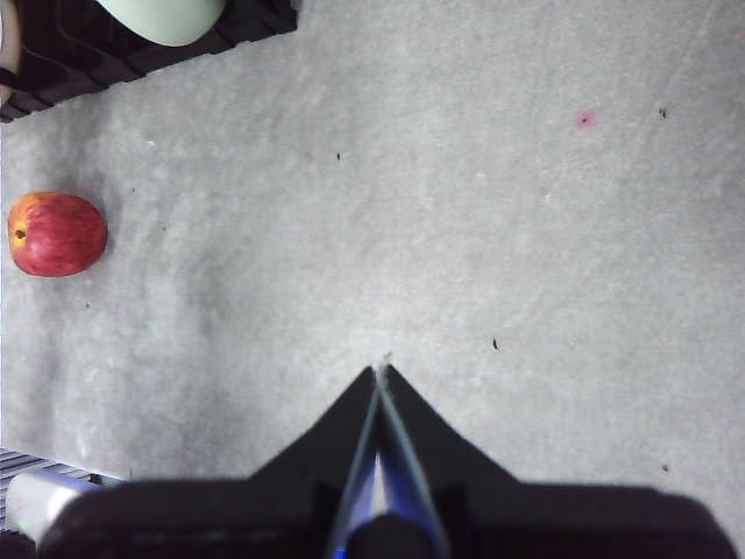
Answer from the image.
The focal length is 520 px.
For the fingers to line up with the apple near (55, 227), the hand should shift 267 mm left.
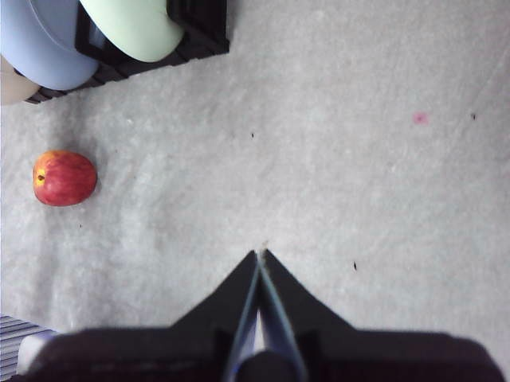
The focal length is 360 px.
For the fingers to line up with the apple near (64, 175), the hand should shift 244 mm left.
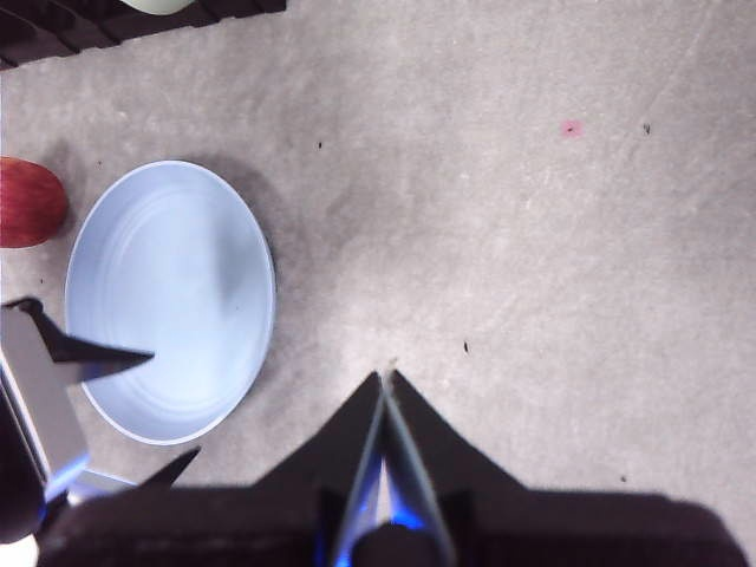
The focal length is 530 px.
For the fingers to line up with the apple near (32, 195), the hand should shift 281 mm left.
